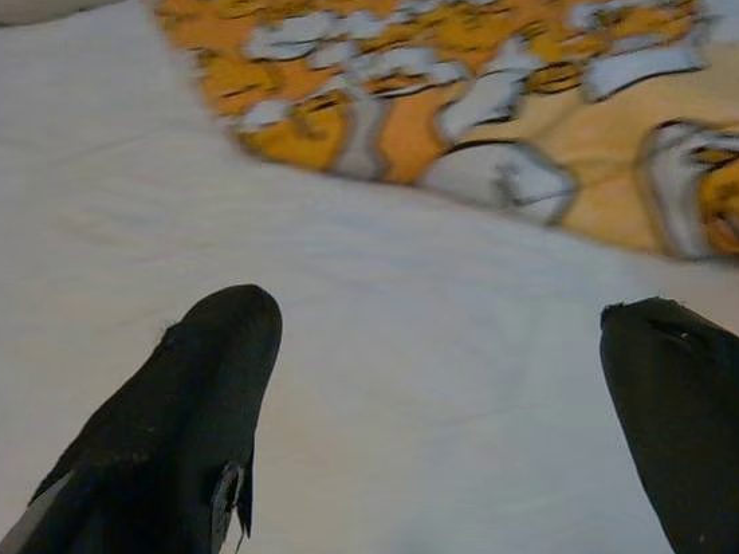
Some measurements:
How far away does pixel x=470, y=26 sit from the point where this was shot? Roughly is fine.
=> The z-distance from the camera to pixel x=470, y=26 is 697 mm.
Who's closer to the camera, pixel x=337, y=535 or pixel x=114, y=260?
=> Of the two, pixel x=337, y=535 and pixel x=114, y=260, the one nearest the camera is pixel x=337, y=535.
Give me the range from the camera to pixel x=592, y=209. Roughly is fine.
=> Pixel x=592, y=209 sits 393 mm from the camera.
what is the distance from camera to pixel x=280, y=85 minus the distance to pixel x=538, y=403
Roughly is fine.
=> Seen from the camera, pixel x=280, y=85 lies further off than pixel x=538, y=403 by about 298 mm.
